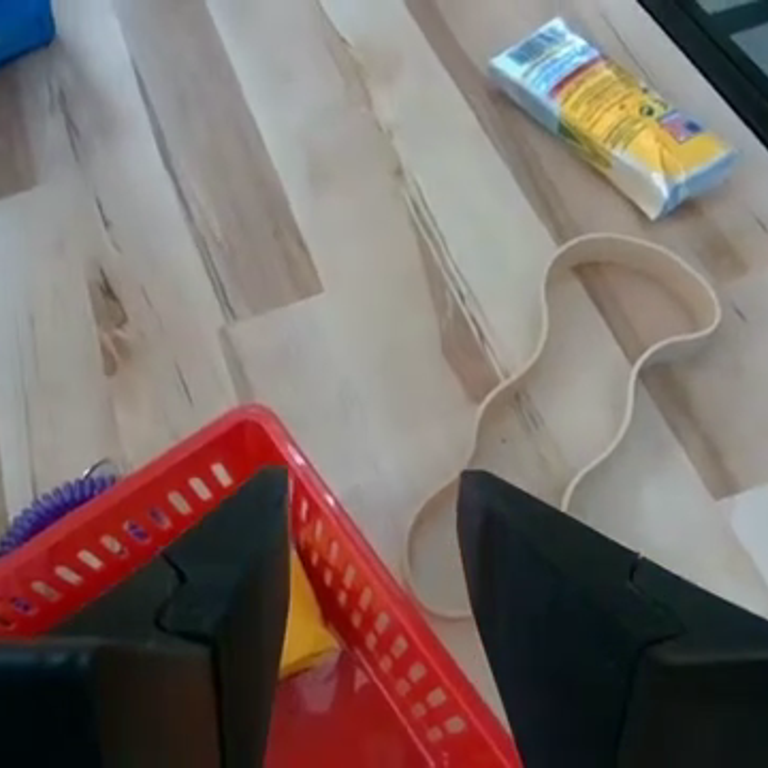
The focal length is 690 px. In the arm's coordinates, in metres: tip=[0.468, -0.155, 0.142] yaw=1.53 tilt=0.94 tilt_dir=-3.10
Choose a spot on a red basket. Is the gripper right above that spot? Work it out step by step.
Red basket: pixel (387, 711)
Spot straight below the gripper: (383, 612)
Offset right in the image ≈ -0.001 m
Offset up in the image ≈ -0.012 m
Image right, in the arm's axes = (cos(yaw), sin(yaw)) = (cos(1.53), sin(1.53)) = (0.041, 0.999)
Image up, in the arm's axes = (-sin(yaw), cos(yaw)) = (-0.999, 0.041)
Move = offset right × image right + offset up × image up = -0.001 × (0.041, 0.999) + (-0.012) × (-0.999, 0.041) = (0.012, -0.001) m
Goal = tip + move = (0.468, -0.155) + (0.012, -0.001) = (0.480, -0.156) m
Length of the move = √(0.012² + (-0.001)²) = 0.012 m
Lined up (within 0.02 m)? 0.012 < 0.02, so yes
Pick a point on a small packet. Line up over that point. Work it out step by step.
Small packet: pixel (638, 139)
Spot straight below the gripper: (383, 612)
Offset right in the image ≈ 0.102 m
Offset up in the image ≈ 0.170 m
Image right, in the arm's axes = (cos(yaw), sin(yaw)) = (cos(1.53), sin(1.53)) = (0.041, 0.999)
Image up, in the arm's axes = (-sin(yaw), cos(yaw)) = (-0.999, 0.041)
Move = offset right × image right + offset up × image up = 0.102 × (0.041, 0.999) + 0.170 × (-0.999, 0.041) = (-0.166, 0.109) m
Goal = tip + move = (0.468, -0.155) + (-0.166, 0.109) = (0.302, -0.046) m
Length of the move = √((-0.166)² + 0.109²) = 0.199 m
Lined up to begin with (within 0.02 m)? 0.199 ≥ 0.02, so no
